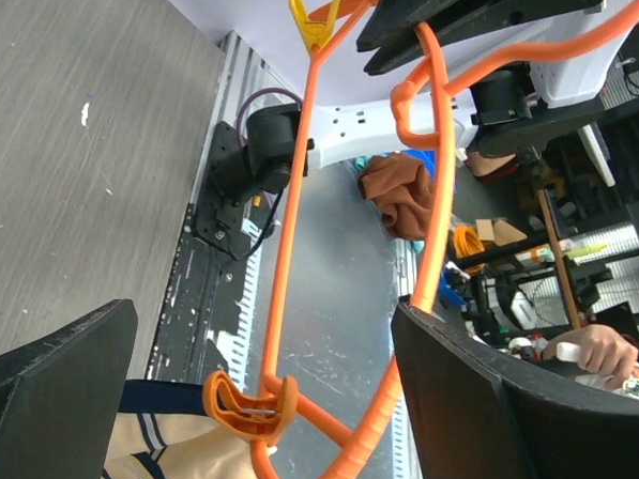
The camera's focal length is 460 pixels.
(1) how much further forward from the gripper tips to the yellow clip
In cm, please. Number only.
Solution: 24.1
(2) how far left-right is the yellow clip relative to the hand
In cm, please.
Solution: 3.4 to the right
